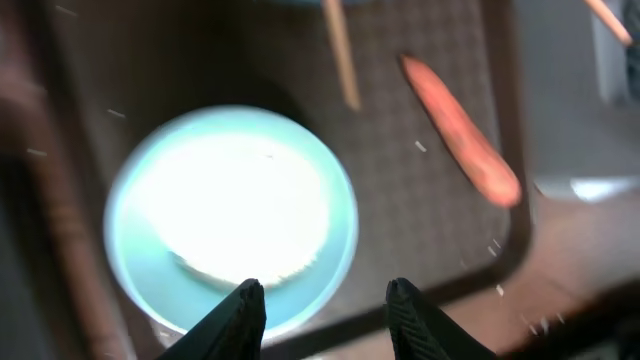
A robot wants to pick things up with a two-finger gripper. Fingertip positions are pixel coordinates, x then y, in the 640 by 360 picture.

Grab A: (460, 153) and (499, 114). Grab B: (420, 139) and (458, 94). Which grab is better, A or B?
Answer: B

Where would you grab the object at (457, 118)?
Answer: [[430, 154], [471, 114]]

